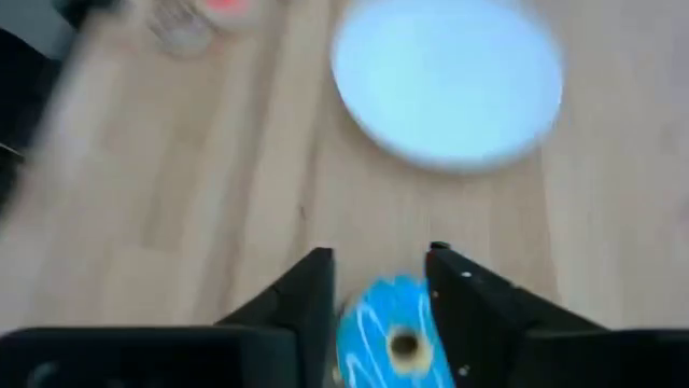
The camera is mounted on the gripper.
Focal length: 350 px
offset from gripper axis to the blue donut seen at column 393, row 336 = 1 inch to the right and 4 inches down
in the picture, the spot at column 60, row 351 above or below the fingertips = below
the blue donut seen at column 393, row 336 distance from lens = 8 inches
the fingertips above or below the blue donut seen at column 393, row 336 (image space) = above
